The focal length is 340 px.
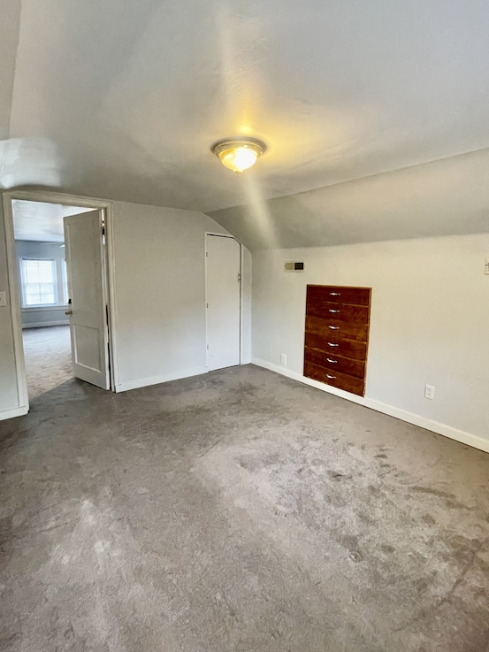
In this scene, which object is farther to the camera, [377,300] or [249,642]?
[377,300]

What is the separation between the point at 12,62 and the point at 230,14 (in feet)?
2.40

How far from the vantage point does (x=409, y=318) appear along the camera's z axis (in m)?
3.24

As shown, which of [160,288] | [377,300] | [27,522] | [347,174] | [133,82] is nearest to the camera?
[133,82]

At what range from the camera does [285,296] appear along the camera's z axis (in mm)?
4505

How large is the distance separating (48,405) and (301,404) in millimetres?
2719

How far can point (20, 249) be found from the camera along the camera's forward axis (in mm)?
7691

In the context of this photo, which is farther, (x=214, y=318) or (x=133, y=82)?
(x=214, y=318)

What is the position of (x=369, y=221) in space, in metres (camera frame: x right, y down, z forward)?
(1.17, -0.99, 3.15)

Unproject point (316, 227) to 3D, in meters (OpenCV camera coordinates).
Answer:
(0.77, -1.07, 3.61)

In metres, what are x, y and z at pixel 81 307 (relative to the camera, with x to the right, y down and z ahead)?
(-2.03, -0.24, 4.12)

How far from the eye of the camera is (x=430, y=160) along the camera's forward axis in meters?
2.21

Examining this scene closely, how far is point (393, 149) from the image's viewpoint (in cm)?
200

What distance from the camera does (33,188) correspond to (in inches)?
120

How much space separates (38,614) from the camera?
1.47 meters

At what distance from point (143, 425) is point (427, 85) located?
3.14 meters

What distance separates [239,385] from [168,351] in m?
1.00

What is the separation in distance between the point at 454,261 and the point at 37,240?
27.5ft

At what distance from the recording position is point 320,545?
1878mm

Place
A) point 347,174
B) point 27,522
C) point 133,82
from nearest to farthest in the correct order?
point 133,82
point 27,522
point 347,174

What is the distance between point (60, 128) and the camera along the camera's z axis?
1.66 m

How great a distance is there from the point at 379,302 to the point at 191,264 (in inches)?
91.1

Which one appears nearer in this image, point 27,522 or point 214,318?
point 27,522
